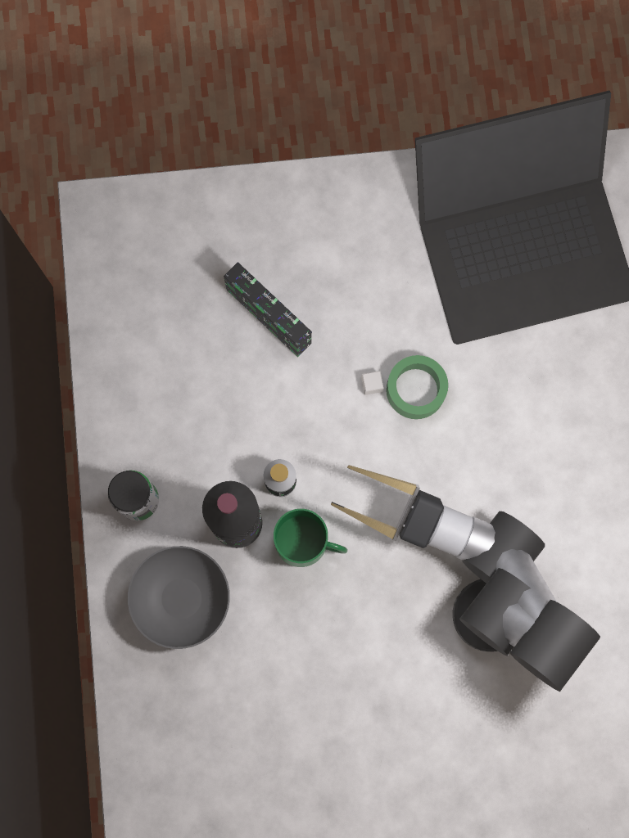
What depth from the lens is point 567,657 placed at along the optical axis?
2025mm

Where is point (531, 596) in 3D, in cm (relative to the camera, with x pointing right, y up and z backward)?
(33.8, -27.8, -210.4)

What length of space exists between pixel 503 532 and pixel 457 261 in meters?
0.523

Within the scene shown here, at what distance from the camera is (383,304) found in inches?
95.36

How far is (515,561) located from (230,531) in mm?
461

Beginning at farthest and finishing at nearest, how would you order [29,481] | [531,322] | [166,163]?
[166,163] > [29,481] > [531,322]

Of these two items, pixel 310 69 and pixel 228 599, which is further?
pixel 310 69

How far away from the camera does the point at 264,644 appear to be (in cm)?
231.6

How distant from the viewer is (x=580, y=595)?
7.658ft

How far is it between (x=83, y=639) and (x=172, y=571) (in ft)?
2.510

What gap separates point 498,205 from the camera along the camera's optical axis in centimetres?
244.1

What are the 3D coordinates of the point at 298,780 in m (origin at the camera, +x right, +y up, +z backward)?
(-0.027, -0.611, -2.277)

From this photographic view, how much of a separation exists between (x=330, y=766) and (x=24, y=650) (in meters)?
0.593

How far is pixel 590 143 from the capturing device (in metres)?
2.367

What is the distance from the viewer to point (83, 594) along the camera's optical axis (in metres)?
3.026

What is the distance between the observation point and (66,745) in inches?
108.07

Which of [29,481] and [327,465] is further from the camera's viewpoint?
[29,481]
